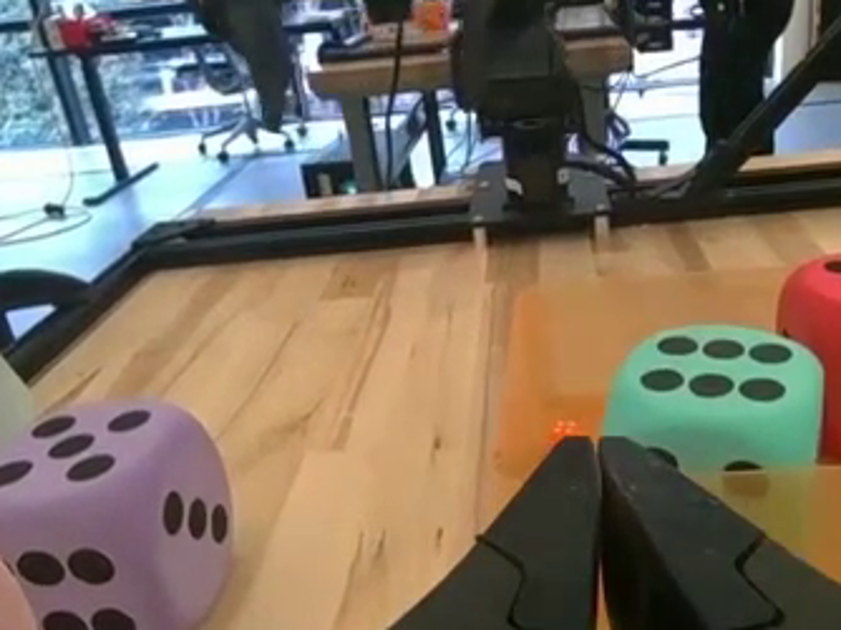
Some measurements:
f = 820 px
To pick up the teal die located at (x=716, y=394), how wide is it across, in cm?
around 7.9cm

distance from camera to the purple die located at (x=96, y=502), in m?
around 0.292m

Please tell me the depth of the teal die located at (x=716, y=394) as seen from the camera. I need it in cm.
around 30.9cm

